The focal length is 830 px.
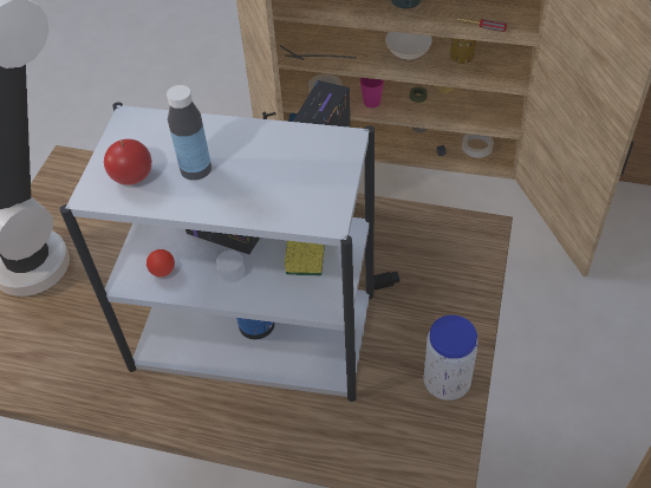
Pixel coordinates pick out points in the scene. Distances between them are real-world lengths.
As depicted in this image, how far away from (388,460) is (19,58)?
0.835m

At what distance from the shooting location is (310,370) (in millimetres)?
1411

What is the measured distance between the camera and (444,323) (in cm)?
130.5

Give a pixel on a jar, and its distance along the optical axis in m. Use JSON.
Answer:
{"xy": [450, 357], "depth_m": 1.278}

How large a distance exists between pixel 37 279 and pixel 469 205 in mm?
1485

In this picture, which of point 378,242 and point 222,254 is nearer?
point 222,254

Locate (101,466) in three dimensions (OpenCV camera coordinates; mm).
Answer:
(-564, 558, 2137)

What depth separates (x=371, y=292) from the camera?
149.9cm

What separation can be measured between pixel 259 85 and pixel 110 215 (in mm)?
1318

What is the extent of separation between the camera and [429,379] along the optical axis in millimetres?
1360

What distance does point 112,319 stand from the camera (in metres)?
1.320

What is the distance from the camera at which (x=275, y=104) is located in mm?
2156

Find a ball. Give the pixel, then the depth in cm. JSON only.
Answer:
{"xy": [160, 262], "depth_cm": 126.5}

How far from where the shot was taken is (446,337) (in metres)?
1.289

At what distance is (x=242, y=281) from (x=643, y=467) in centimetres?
108.6

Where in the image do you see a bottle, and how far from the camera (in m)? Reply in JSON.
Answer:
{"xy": [188, 134], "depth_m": 1.081}

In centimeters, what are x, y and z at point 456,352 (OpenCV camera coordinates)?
(20.0, 16.5, 127.1)

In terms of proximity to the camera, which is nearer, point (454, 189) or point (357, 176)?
point (357, 176)

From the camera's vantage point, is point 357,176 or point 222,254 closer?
point 357,176

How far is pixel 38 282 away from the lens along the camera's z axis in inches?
60.31

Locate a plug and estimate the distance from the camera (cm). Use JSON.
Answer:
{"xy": [385, 280], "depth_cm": 151.5}
